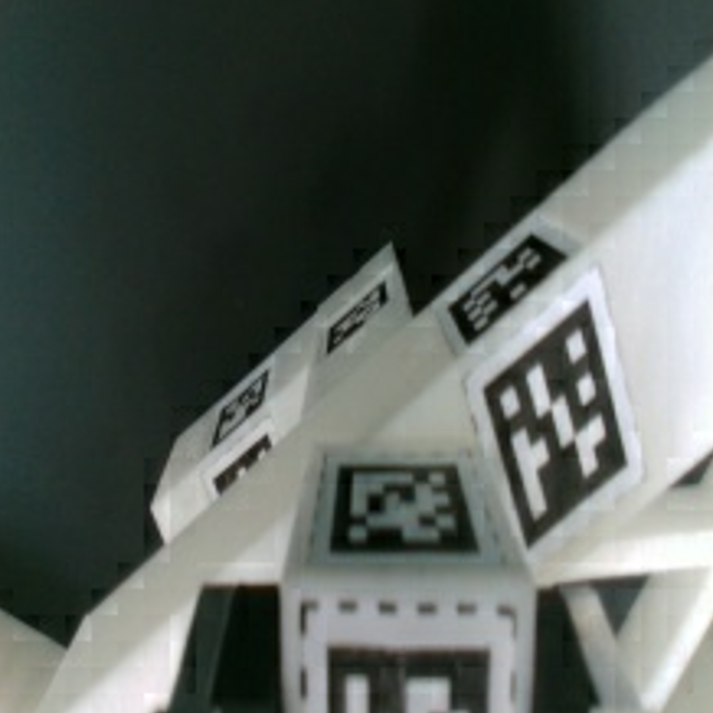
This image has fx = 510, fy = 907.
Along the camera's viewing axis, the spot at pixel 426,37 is 18.1 cm out.
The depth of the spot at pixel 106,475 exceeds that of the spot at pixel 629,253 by 11.1 cm.
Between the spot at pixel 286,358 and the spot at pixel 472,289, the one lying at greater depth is the spot at pixel 286,358.
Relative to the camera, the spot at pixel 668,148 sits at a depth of 9.7 cm.
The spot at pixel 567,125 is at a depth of 18.6 cm.
